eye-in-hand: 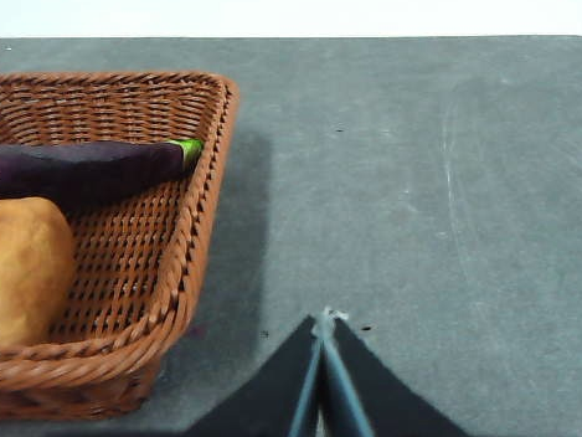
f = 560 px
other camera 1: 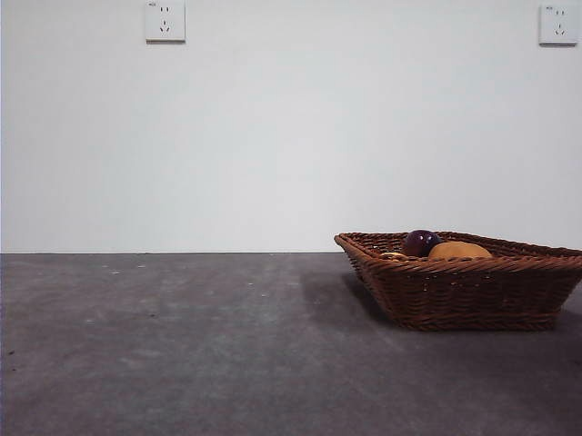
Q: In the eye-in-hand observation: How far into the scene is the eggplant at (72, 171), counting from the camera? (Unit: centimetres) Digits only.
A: 31.8
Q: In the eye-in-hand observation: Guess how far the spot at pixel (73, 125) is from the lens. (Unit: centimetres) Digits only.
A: 42.7
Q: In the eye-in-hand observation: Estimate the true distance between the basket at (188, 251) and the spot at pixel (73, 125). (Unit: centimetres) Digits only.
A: 22.9
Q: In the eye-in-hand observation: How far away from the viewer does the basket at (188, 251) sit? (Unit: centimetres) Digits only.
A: 24.8
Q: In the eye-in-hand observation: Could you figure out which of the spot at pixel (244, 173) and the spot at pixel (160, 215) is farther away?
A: spot at pixel (244, 173)
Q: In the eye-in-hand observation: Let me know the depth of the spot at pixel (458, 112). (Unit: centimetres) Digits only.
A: 52.0
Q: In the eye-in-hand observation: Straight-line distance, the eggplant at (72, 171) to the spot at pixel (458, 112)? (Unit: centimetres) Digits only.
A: 35.1
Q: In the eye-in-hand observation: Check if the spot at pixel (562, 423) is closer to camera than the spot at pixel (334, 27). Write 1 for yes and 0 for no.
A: 1
